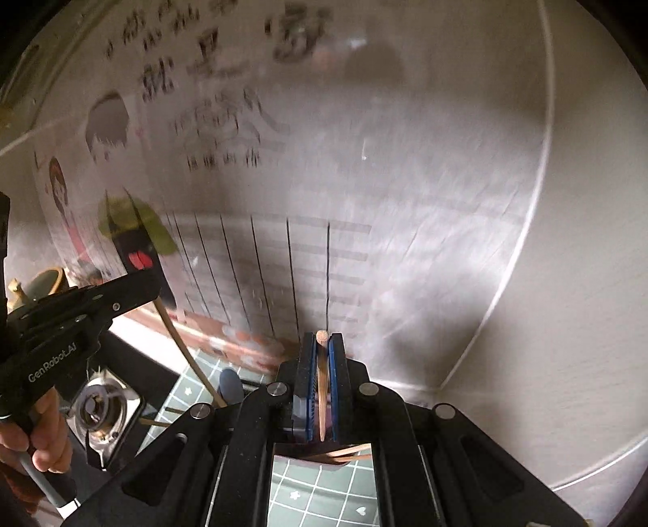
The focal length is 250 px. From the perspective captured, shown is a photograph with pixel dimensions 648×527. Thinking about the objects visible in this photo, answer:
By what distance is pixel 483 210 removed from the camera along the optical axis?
0.17m

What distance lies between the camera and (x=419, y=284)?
24.0cm

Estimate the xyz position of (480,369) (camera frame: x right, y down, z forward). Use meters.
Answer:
(0.175, 0.106, 0.224)

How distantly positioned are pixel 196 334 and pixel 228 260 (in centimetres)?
24.1

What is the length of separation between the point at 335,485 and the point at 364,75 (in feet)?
1.57

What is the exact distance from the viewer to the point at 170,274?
0.35 m

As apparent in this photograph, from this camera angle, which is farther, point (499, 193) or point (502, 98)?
point (499, 193)

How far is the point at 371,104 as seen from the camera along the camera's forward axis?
0.502 ft

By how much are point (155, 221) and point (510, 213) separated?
0.42 m

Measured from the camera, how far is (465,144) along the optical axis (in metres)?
0.15

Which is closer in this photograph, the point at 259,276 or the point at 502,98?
the point at 502,98

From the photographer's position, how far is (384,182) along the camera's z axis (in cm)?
18.9

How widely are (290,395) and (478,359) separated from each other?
254 millimetres

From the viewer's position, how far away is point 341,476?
0.28 meters

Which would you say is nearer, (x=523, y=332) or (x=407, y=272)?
(x=523, y=332)

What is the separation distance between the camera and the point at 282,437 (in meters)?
0.07

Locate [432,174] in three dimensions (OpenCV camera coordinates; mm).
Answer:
(87, -80, 173)

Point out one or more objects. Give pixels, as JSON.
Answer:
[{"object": "green tiled table", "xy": [324, 491]}]
